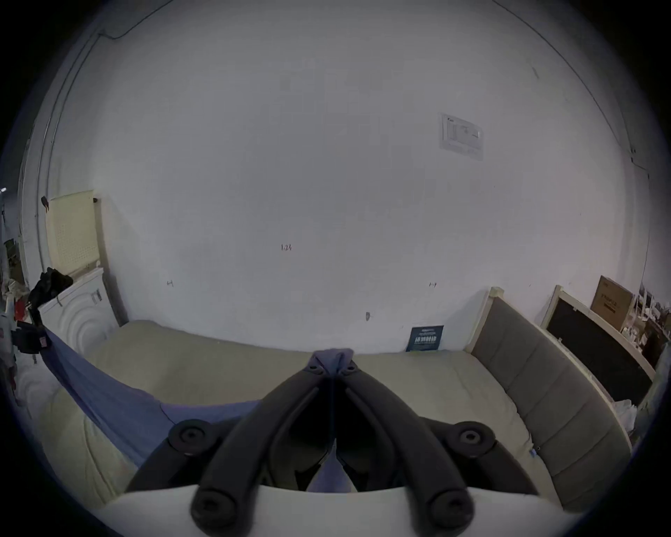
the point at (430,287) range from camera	79.7 cm
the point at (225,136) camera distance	59.1 cm
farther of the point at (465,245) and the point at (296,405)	the point at (465,245)
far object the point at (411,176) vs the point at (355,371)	the point at (411,176)
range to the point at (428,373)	71.6 cm
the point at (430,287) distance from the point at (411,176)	46.4 cm
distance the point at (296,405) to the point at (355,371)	3.3 cm
